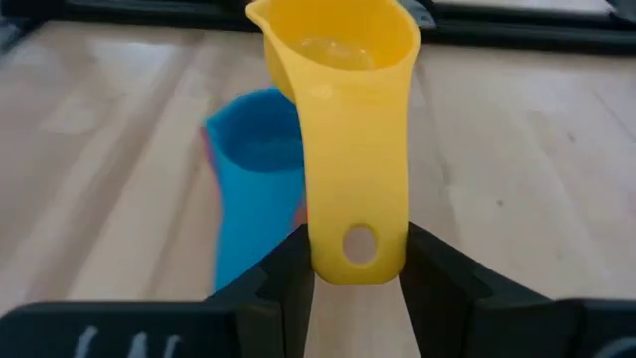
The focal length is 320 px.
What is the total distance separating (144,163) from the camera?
0.786 feet

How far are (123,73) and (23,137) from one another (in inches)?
4.06

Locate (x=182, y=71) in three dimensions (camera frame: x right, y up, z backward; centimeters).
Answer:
(-13.6, 11.0, -31.7)

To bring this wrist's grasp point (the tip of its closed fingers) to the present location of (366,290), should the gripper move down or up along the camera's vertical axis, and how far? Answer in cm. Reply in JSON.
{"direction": "down", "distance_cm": 4.5}

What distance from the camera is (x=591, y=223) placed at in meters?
0.22

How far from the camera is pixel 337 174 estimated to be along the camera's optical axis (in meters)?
0.09

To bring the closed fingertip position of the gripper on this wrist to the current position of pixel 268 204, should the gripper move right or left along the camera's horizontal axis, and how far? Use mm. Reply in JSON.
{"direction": "left", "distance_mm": 34}

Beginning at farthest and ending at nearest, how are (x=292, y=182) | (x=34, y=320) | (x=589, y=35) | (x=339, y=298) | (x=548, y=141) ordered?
1. (x=589, y=35)
2. (x=548, y=141)
3. (x=339, y=298)
4. (x=292, y=182)
5. (x=34, y=320)

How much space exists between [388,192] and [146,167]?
206 millimetres

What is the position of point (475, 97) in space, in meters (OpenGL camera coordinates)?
(0.153, 0.082, -0.311)

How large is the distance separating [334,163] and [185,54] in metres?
0.31

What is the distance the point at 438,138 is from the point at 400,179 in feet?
0.64

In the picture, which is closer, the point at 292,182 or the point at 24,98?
the point at 292,182

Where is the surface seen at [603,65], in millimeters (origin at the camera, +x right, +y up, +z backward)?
(326, 134, -364)

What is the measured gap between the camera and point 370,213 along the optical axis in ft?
0.30

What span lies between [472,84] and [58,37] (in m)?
0.45

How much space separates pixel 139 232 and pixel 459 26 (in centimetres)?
38.4

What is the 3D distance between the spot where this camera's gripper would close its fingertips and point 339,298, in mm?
88

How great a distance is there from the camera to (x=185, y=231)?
0.673ft

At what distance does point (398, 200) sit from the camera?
9.5cm

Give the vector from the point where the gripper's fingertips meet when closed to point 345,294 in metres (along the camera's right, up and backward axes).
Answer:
(0.005, -0.047, -0.075)

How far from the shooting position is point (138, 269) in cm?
18.8

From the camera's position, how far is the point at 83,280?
0.18m

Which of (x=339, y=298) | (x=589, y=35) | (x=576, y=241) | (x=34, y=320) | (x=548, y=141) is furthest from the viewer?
(x=589, y=35)

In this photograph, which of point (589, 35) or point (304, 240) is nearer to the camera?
point (304, 240)

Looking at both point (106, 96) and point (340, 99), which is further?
point (106, 96)

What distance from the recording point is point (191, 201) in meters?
0.22
